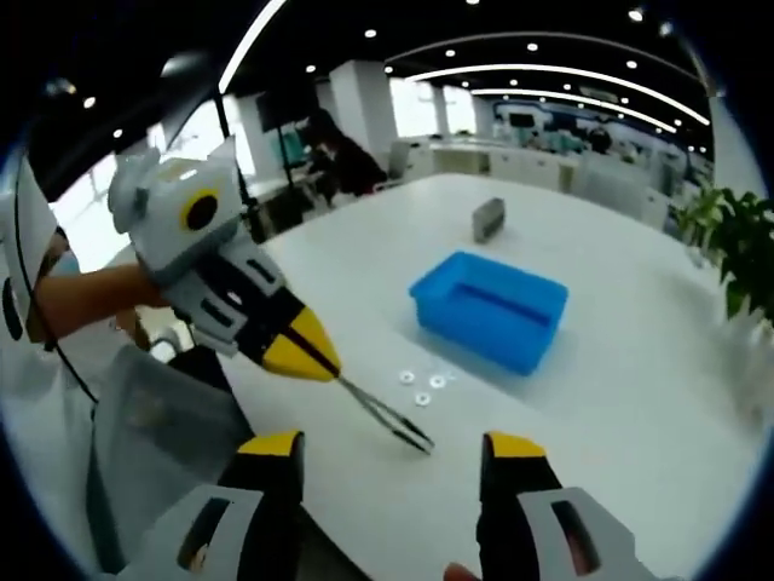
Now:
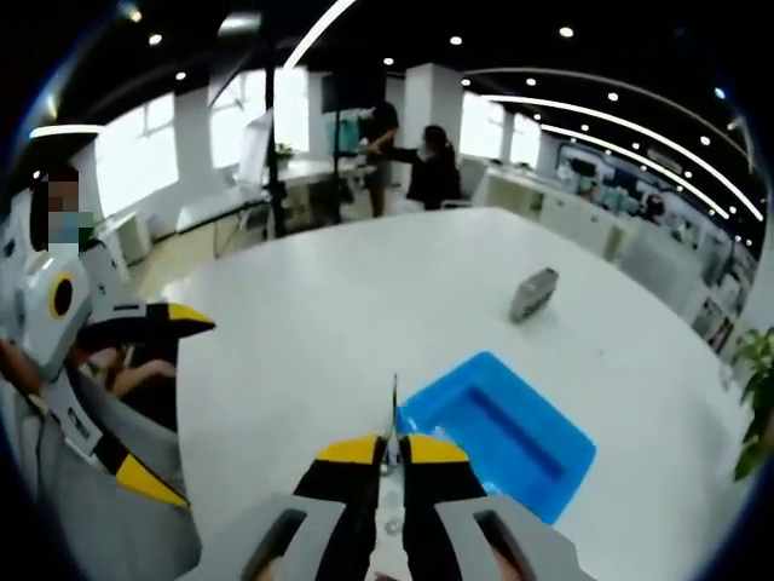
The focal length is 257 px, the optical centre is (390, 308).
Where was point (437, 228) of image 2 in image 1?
[395, 199]
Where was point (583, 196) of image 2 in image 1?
[528, 147]
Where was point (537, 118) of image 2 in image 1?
[465, 85]
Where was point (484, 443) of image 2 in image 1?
[481, 315]
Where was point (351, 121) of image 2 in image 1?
[292, 133]
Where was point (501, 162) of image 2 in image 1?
[440, 136]
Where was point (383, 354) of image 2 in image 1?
[383, 283]
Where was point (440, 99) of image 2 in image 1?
[368, 92]
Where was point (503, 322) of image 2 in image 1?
[468, 243]
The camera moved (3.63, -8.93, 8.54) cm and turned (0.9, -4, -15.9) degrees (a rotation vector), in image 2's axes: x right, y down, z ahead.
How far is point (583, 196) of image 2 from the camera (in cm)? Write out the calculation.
Same point in image 1: (528, 147)
Lens distortion: too large to triangulate
Depth ~ 347.6 cm
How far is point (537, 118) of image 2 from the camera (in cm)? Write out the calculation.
Same point in image 1: (465, 85)
Lens distortion: too large to triangulate
Depth ~ 380.0 cm
